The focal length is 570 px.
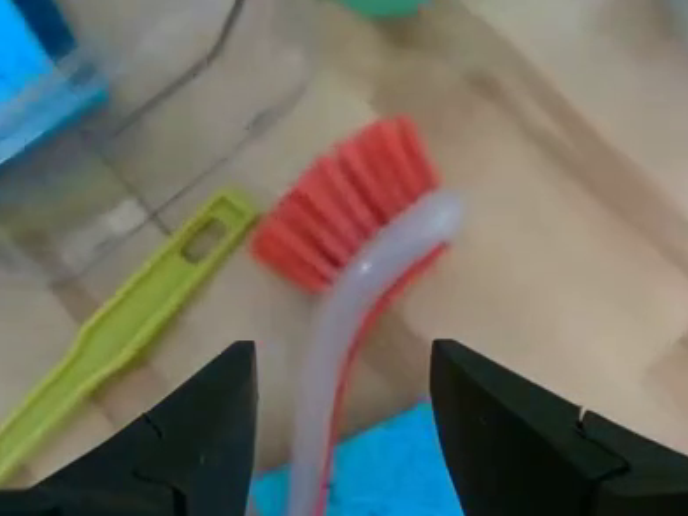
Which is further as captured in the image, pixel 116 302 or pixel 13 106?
pixel 116 302

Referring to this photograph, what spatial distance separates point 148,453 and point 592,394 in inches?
6.88

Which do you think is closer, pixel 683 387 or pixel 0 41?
pixel 0 41

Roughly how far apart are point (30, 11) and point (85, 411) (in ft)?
0.520

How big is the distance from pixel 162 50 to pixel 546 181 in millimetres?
156

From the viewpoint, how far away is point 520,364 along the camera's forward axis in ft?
0.655

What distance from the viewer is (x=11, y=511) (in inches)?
1.30

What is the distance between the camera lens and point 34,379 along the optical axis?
194 millimetres

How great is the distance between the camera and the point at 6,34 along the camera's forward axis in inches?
6.42

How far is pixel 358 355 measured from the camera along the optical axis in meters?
0.198

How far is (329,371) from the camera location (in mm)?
186

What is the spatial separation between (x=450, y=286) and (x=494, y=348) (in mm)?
26

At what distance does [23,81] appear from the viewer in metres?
0.161

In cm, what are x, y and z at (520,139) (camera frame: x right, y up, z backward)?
(6.5, 4.4, -21.8)

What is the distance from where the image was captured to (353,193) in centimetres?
19.3

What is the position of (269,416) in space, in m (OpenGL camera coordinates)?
(-0.026, -0.055, -0.194)

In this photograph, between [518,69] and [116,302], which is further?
[518,69]

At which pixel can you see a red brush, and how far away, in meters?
[348,225], 0.191 meters
